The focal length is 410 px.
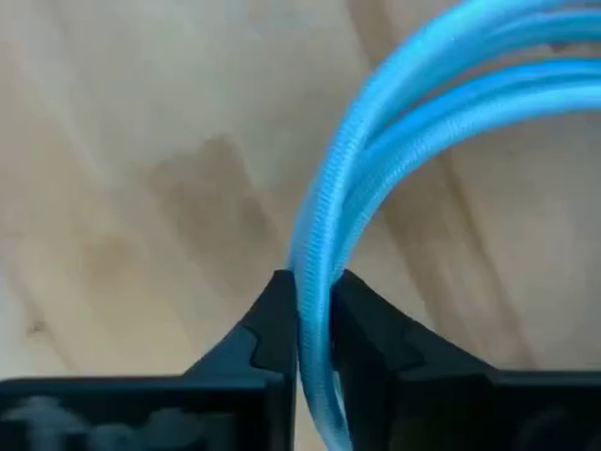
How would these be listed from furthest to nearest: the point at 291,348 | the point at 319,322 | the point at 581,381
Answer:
the point at 319,322, the point at 291,348, the point at 581,381

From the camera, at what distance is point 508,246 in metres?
0.124

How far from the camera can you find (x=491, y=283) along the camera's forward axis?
0.128 metres

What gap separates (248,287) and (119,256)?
0.043m

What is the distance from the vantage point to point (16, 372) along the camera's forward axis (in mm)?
144

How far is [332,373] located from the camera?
0.316 ft

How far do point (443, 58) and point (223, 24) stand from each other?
0.188ft

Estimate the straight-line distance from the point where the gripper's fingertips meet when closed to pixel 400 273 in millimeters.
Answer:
32

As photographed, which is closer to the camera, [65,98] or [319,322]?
[319,322]

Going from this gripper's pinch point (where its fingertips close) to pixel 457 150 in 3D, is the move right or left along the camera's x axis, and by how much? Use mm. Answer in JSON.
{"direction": "right", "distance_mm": 38}

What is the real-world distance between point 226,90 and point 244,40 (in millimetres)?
14

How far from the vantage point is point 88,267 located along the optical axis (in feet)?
0.429

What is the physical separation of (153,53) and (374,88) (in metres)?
0.063

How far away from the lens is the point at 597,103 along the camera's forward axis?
0.098 meters

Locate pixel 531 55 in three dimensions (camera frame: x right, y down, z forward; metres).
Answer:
(0.060, -0.044, 0.108)

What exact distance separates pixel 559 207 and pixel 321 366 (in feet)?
0.275

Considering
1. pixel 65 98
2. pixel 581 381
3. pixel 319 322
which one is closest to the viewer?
pixel 581 381

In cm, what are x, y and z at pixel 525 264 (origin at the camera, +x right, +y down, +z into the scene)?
(6.8, 1.2, 12.6)

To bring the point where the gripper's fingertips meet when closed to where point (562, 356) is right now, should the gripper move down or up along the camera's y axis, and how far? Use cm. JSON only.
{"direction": "down", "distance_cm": 2.4}

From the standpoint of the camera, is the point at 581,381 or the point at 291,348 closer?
the point at 581,381

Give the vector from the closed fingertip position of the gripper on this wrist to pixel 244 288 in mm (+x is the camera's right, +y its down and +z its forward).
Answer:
(-24, 2, 22)

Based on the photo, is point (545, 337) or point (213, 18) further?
point (545, 337)

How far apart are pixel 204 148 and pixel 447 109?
0.218ft

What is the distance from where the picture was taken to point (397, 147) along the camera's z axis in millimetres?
99

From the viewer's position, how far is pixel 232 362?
6.2cm

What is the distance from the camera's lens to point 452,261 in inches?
4.98

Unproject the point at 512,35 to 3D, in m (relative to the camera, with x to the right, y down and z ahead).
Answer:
(0.051, -0.046, 0.100)
